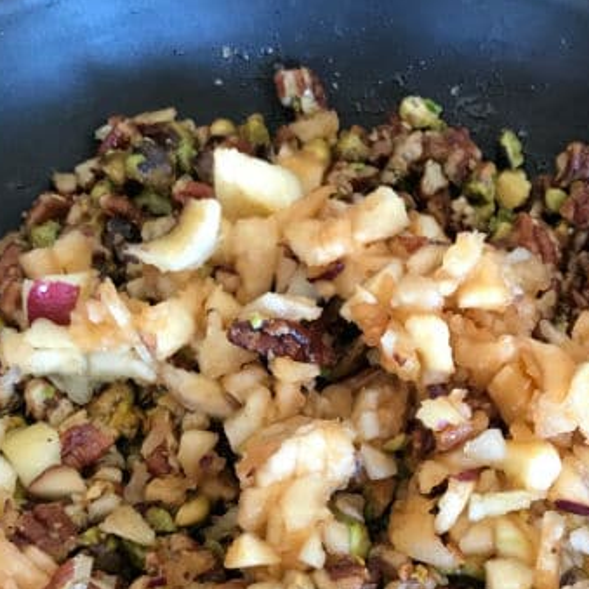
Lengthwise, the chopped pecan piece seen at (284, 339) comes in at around 2.5 centimeters.
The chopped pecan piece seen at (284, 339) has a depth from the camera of 45.1 centimeters.
